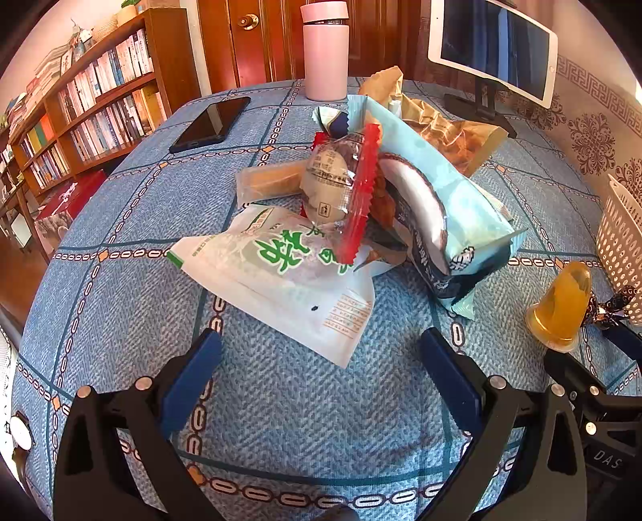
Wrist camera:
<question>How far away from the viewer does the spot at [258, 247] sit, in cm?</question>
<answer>about 11.1 cm</answer>
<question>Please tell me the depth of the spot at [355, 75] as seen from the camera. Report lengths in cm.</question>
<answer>about 72.1 cm</answer>
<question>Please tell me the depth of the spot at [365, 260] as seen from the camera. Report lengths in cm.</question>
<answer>about 11.4 cm</answer>
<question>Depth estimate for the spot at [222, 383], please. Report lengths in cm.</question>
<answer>about 9.8 cm</answer>
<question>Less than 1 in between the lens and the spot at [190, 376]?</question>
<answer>no</answer>
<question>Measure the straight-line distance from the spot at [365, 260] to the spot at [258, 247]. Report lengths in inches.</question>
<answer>about 2.0 in</answer>
